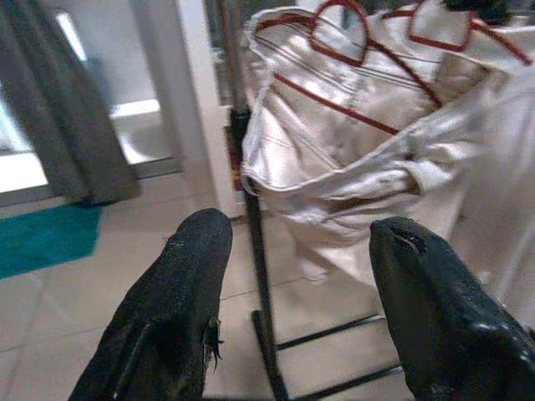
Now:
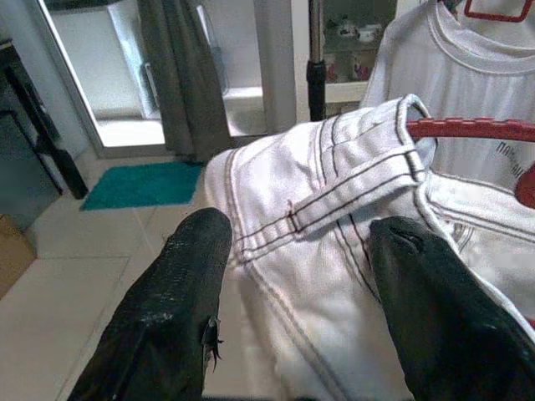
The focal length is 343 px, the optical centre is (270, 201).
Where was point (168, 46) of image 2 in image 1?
[26, 68]
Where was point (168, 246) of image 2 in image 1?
on the gripper
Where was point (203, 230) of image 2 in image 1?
on the gripper
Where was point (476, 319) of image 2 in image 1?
on the gripper
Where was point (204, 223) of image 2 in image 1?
on the gripper
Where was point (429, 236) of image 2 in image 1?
on the gripper
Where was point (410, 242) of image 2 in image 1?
on the gripper
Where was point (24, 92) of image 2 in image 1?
out of view
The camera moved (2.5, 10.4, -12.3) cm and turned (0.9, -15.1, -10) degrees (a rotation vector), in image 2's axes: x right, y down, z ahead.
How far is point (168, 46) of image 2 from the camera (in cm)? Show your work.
In image 1: (26, 68)
Lens distortion: small
With the camera's turn undone = (26, 68) rotated by (-0.9, 15.1, 10) degrees = (165, 62)
Disparity in y = 62 - 46 = 16 px
Pixels from centre = 62 - 201 = -139 px
Depth = (focal length * move down - pixels from centre * move ahead) / disparity = (343 * 10.4 - (-139) * (-12.3)) / 16 = (3567.2 - 1709.7) / 16 = 1857.5 / 16 = 116.1 cm
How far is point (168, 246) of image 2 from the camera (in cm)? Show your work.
In image 1: it moves with the camera, so can't triangulate
Depth by eye ~ 7.7 cm
